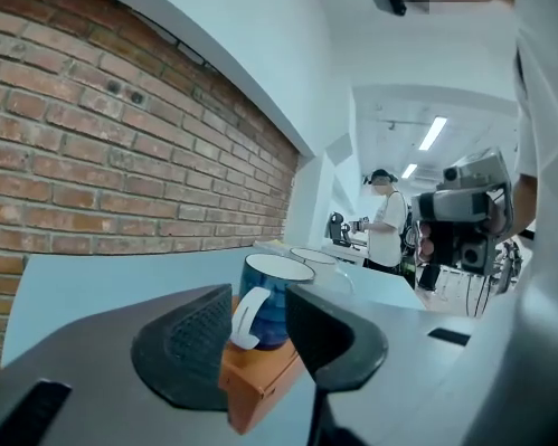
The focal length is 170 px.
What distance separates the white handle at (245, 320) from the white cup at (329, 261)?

0.176 m.

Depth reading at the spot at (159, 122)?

0.358 m.

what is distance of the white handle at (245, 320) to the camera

0.118 m.

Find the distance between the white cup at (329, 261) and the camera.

0.261 m.

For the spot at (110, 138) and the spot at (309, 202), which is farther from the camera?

The spot at (309, 202).

